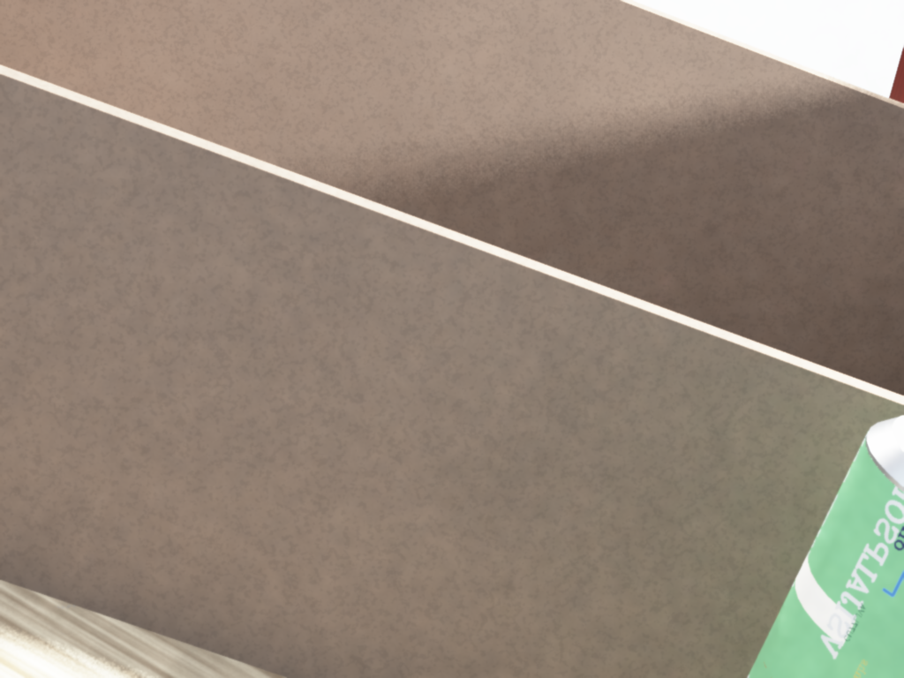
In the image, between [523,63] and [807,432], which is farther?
[523,63]

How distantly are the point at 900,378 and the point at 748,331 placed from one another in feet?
0.17

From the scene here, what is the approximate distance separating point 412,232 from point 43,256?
0.08m

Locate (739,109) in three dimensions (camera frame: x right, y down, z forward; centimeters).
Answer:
(8.9, -7.1, 96.4)

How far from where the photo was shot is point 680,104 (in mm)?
963

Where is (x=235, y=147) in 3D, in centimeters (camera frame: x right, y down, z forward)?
(-6.7, -5.9, 96.8)

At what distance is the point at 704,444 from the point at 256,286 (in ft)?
0.36

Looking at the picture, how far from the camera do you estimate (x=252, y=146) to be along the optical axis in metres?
0.97

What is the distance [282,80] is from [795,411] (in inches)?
11.28

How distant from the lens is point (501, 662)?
75.0cm

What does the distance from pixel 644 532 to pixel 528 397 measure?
45 mm

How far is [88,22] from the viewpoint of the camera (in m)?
0.95

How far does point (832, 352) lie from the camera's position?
3.268 feet

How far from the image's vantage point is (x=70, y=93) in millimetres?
698

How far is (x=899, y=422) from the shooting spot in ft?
2.20

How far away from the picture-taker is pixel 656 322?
28.18 inches

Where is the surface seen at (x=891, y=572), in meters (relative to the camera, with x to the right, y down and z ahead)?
(0.092, 0.049, 0.651)

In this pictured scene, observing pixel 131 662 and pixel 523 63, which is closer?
pixel 131 662

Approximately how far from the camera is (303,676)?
0.75 metres

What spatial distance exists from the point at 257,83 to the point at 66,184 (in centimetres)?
26.3
